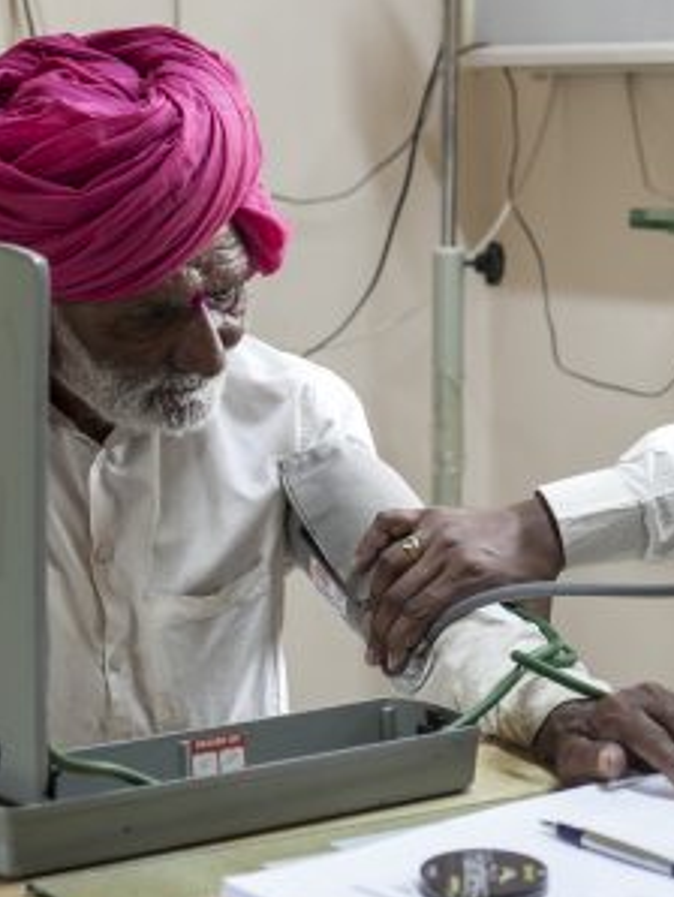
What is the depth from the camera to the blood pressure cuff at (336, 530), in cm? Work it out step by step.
Edge pixels: (327, 440), (348, 614)
Physical span parallel to the image plane: about 14.9 cm
Apparent span = sqrt((348 - 327)^2 + (614 - 440)^2) = 175 px
Focal length: about 2090 px
Distance from the camera = focal length * physical span / apparent span = 2090 * 14.9 / 175 = 177.9 cm
